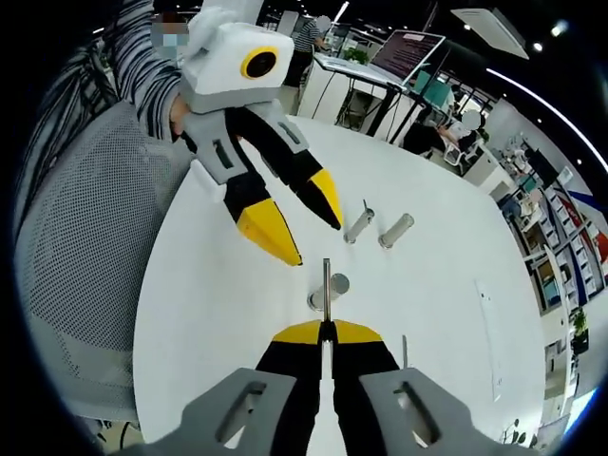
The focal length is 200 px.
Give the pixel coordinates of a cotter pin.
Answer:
(325, 284)

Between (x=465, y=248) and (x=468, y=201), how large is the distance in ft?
0.905

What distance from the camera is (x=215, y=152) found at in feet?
0.365

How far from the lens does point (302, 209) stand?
292mm

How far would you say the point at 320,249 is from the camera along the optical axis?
0.263m

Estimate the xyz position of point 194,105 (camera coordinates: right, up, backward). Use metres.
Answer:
(-0.083, 0.085, -0.097)

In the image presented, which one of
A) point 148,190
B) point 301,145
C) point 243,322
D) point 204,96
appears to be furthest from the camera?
point 148,190

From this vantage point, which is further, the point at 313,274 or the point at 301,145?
the point at 313,274

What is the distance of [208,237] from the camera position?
0.222 metres

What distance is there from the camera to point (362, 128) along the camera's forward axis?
7.164ft

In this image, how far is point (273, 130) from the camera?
0.473 feet

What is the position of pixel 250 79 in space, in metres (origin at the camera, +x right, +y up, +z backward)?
(-0.046, 0.106, -0.104)

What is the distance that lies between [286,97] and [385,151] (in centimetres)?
262.2

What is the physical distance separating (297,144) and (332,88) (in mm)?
1947

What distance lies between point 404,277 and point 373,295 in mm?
67

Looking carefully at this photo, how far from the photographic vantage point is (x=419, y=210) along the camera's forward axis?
0.391m

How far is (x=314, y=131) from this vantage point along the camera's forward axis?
445 mm

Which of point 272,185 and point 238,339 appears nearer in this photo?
point 238,339
